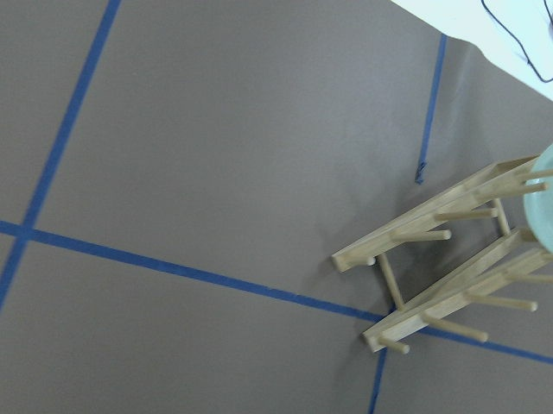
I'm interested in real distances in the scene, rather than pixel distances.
the point at x=248, y=142 / the point at x=58, y=354 distance:
266 mm
the point at x=142, y=230 z distance from camera:
380 mm
the point at x=466, y=123 ↔ the point at x=533, y=334 distance:
327 mm
